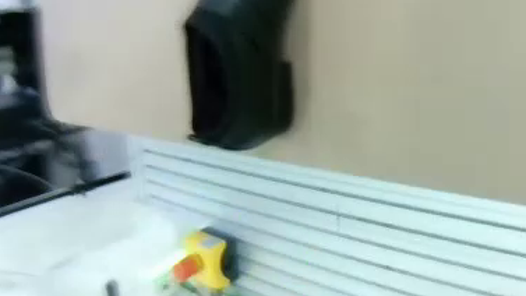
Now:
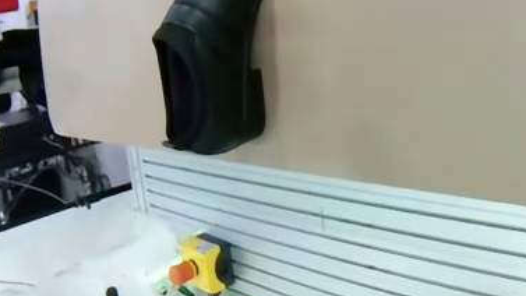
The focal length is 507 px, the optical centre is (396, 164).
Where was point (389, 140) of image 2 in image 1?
[430, 141]
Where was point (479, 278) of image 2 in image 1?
[500, 281]
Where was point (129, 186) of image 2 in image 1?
[126, 175]
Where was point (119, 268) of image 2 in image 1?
[119, 262]
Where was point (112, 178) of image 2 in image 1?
[103, 164]
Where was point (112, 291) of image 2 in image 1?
[112, 284]
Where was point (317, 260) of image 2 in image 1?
[329, 258]
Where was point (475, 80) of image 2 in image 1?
[525, 84]
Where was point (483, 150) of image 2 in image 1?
out of view
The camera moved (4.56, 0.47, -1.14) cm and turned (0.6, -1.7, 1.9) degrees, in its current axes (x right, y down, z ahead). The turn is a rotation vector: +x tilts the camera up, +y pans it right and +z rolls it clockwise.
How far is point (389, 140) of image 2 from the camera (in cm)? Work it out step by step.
Same point in image 1: (430, 141)
Lens distortion: small
Corrected for the turn = (430, 141) rotated by (-0.6, 1.7, -1.9) degrees = (444, 145)
Parallax in x = 444 - 389 = 55 px
Pixels from centre = 444 - 396 = 48 px
Depth = (focal length × move right - pixels from centre × move ahead) / parallax = (507 × 4.56 - 48 × (-1.14)) / 55 = (2311.92 - (-54.72)) / 55 = 2366.64 / 55 = 43.0 cm
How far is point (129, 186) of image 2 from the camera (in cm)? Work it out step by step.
Same point in image 1: (126, 175)
Lens distortion: too large to triangulate
Depth by eye ≈ 116.7 cm
